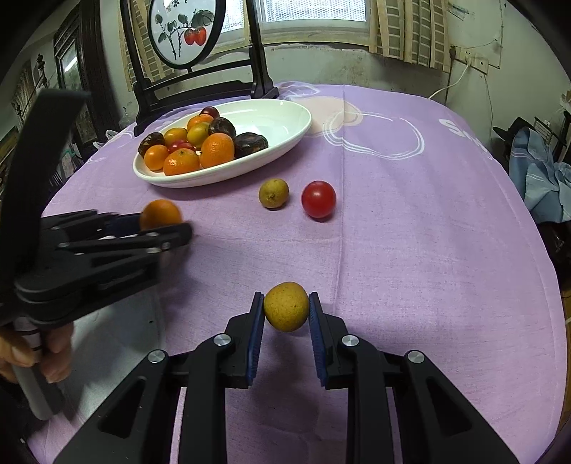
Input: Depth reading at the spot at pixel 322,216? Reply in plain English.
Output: I'd say 17.7 cm.
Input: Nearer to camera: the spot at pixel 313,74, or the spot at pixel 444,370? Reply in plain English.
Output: It's the spot at pixel 444,370.
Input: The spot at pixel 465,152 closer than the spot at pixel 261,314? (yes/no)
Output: No.
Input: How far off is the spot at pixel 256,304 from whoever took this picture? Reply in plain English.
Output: Depth: 10.5 cm.
